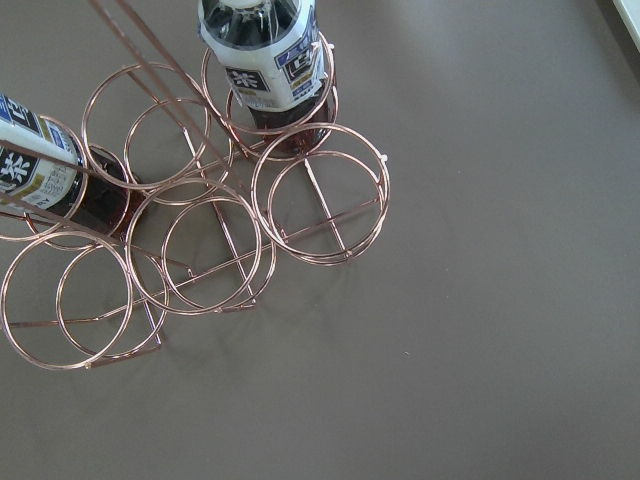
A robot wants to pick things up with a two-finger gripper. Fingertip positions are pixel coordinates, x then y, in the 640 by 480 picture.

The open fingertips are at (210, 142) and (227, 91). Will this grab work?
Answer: Yes

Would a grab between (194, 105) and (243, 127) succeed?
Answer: No

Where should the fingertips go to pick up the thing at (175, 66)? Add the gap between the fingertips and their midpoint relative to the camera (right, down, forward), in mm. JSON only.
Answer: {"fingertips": [[195, 117], [218, 95]], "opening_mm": 27, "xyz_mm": [-97, -117, 400]}

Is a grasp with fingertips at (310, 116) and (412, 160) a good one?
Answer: Yes

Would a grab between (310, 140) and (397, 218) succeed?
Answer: Yes

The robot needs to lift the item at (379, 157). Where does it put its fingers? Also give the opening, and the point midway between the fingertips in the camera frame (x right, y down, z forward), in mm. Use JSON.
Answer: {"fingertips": [[365, 186], [397, 167]], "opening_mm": 32, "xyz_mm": [52, -56, 396]}

